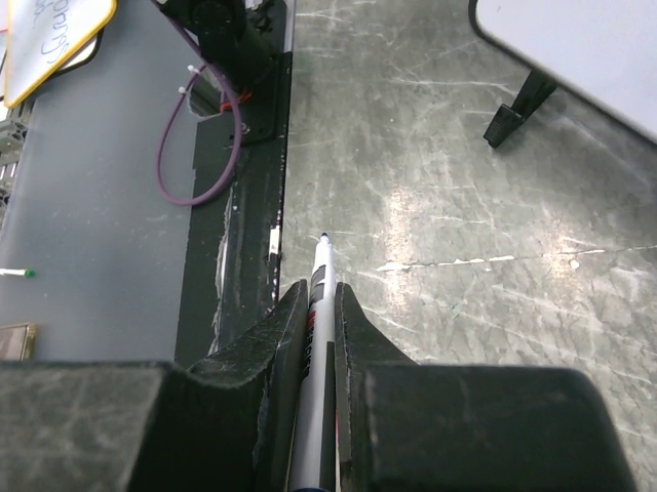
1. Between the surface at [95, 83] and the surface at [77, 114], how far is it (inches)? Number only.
2.2
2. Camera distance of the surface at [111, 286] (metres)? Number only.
0.486
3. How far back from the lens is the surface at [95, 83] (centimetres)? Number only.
62.3
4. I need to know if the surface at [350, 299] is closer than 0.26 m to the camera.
yes
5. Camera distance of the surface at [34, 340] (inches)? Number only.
20.2
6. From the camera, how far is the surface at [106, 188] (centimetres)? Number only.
54.2
